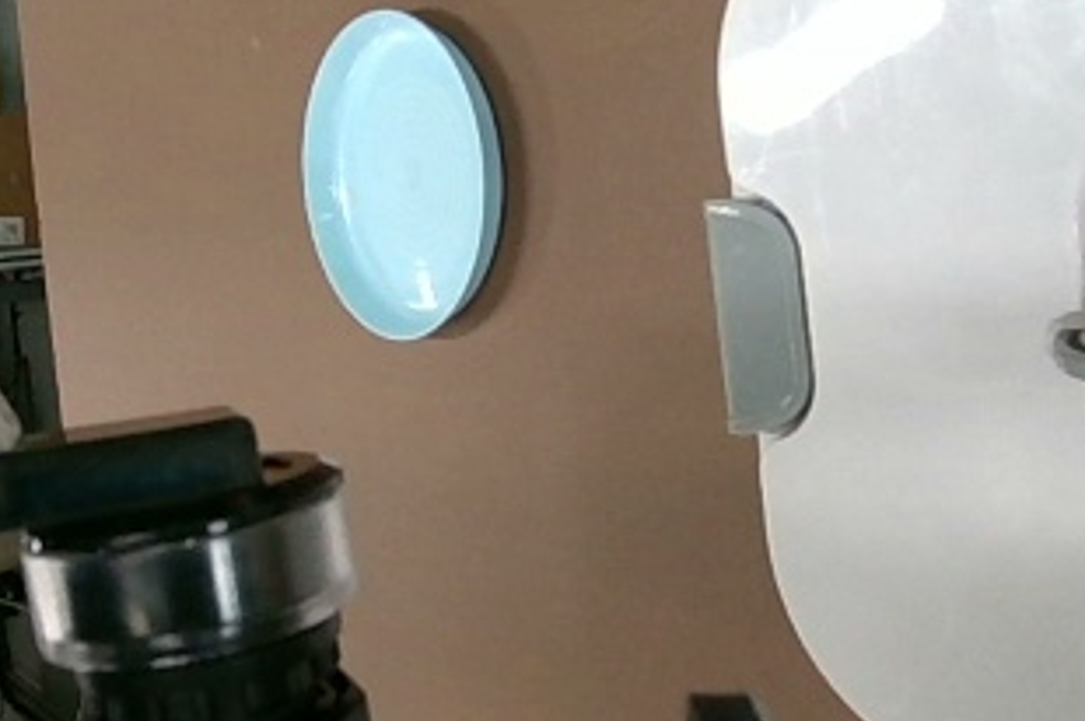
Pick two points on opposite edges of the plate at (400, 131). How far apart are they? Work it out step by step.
Real size: about 18.5 cm
Edges: (402, 15), (402, 341)
Size in pixels = 341 - 15 = 326 px
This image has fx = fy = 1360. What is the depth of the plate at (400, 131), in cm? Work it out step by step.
Distance = focal length * real size / size in pixels = 1360 * 18.5 / 326 = 77.2 cm
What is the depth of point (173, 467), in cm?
13.8
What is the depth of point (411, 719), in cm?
83.4
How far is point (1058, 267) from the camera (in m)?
0.30
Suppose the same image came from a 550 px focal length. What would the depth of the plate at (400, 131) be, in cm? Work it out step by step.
Distance = focal length * real size / size in pixels = 550 * 18.5 / 326 = 31.2 cm
